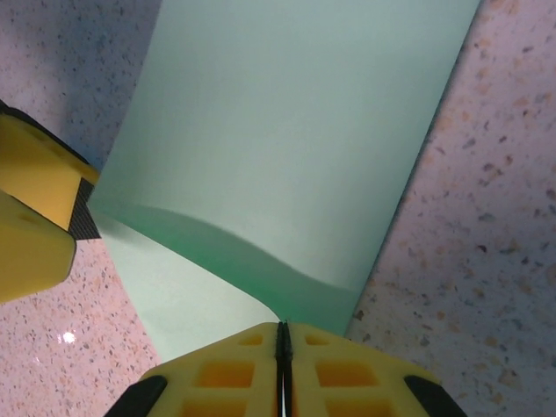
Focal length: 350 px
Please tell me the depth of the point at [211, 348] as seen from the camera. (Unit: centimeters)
Approx. 7 cm

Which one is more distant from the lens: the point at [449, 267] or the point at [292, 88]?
The point at [292, 88]

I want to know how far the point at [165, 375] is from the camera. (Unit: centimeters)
Approx. 6 cm

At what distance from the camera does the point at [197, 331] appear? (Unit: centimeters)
Approx. 14 cm

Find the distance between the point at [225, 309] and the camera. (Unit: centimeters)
Approx. 13 cm

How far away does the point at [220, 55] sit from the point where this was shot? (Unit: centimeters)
Approx. 13 cm

